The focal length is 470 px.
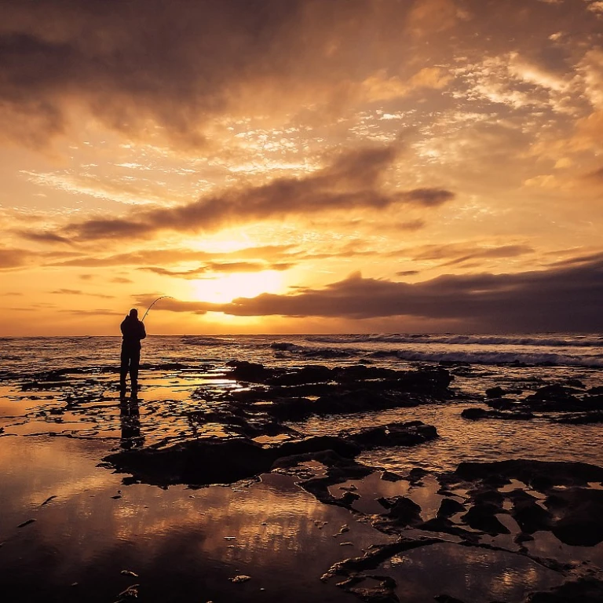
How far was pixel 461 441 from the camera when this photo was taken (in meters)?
9.60

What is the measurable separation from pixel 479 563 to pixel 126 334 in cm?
1577

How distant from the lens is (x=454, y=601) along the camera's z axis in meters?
3.57

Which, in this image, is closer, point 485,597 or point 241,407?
point 485,597

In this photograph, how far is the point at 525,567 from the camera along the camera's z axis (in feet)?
13.7

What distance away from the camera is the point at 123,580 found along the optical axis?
3744 millimetres

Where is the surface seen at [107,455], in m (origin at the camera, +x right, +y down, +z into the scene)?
(-3.13, 2.50, 7.57)

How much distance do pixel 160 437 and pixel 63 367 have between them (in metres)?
22.8

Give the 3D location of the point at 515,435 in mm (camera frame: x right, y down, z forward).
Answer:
(4687, 2933, 10250)

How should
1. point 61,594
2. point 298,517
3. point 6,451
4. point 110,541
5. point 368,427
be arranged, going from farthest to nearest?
1. point 368,427
2. point 6,451
3. point 298,517
4. point 110,541
5. point 61,594

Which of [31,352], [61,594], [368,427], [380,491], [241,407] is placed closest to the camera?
[61,594]

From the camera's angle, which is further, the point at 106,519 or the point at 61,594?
the point at 106,519

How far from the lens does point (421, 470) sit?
7.30m

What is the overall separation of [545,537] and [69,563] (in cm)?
458

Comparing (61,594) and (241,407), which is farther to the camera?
(241,407)

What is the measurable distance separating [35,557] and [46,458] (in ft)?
12.2

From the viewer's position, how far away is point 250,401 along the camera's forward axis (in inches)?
580

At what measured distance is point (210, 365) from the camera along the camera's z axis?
104 ft

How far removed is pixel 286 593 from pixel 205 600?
2.02ft

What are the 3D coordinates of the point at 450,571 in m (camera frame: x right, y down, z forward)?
(1.29, 2.35, 4.07)

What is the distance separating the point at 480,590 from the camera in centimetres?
378

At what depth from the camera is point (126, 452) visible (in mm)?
7223

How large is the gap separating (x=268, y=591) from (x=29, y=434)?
758cm
